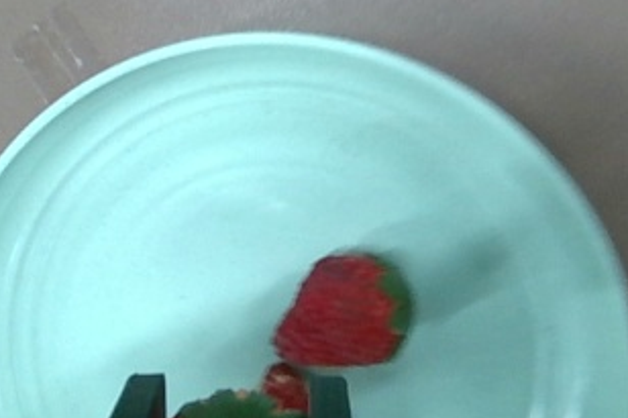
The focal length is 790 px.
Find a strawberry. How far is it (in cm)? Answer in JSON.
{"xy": [351, 312], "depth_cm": 20.8}
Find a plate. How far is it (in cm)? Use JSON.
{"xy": [143, 235], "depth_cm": 23.8}
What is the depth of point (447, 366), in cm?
23.0
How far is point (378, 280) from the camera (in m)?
0.21
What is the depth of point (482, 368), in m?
0.23
